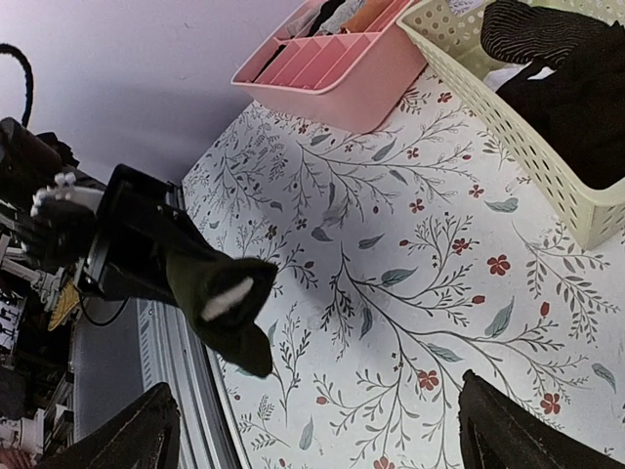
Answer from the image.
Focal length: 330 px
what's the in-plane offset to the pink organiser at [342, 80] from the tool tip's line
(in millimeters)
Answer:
27 mm to the right, 92 mm up
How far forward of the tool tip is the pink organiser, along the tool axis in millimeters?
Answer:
269 mm
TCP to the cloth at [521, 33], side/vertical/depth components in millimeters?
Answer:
200 mm to the right, 159 mm up, 234 mm forward
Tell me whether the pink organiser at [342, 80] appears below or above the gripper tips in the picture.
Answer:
above
